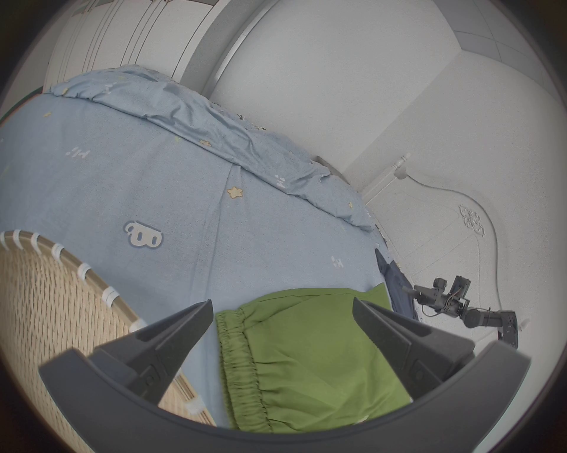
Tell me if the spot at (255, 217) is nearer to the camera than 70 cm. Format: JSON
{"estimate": true}
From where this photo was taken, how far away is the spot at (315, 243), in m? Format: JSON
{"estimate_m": 0.374}
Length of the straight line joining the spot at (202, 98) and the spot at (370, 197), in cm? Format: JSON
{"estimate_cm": 129.6}
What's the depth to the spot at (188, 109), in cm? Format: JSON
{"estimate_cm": 31.4}
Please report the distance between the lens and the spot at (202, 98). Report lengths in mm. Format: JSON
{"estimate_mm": 363}
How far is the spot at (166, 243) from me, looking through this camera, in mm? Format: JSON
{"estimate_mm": 161}
